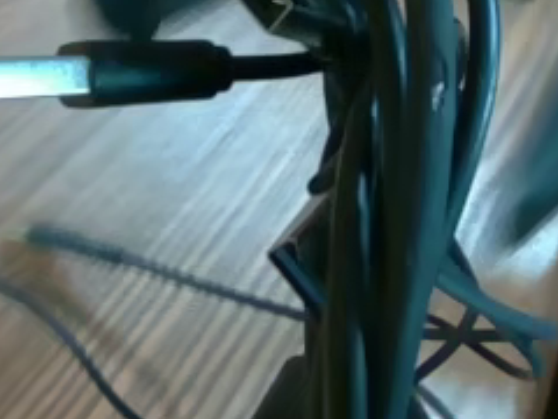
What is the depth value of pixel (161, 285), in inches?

Close to 12.4 in.

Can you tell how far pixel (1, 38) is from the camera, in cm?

It's about 30.8 cm away.

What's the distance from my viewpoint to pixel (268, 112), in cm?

Estimated at 36.7 cm.

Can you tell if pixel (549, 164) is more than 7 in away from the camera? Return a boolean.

false

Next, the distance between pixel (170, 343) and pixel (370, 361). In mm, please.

Looks like 241 mm.

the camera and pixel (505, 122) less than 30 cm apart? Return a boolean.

false

